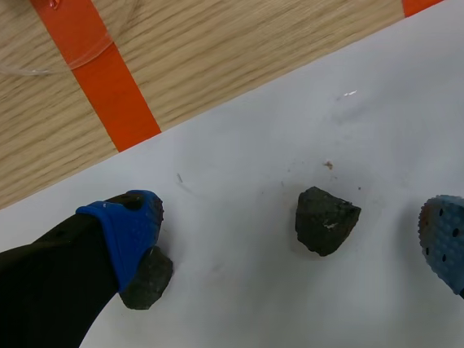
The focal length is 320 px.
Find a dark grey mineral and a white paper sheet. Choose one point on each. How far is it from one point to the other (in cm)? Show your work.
Dark grey mineral: at (326, 219), depth ≈ 11.7 cm
White paper sheet: at (256, 314), depth ≈ 15.2 cm
Offset across the image ≈ 5.4 cm
Depth offset = 15.2 - 11.7 = 3.5 cm
Distance = √(offset across the image² + depth offset²) = √(5.4² + 3.5²) = 6.4 cm
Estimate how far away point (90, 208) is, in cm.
8.7
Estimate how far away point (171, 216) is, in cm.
13.6
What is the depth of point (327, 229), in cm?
11.8
